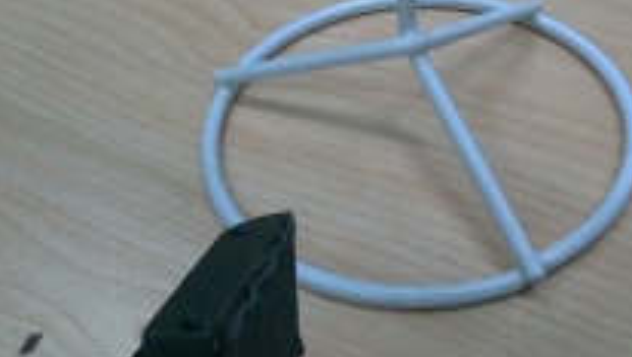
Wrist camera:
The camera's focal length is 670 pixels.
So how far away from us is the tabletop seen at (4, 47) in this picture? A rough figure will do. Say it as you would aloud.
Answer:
twenty-seven centimetres
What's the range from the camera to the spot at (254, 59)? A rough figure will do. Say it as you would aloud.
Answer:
twenty-four centimetres
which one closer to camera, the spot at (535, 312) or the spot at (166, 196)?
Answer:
the spot at (535, 312)
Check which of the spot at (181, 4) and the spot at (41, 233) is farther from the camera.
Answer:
the spot at (181, 4)
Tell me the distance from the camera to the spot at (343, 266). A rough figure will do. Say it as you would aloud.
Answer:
eighteen centimetres
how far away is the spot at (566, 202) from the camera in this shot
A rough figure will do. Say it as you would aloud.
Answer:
eighteen centimetres
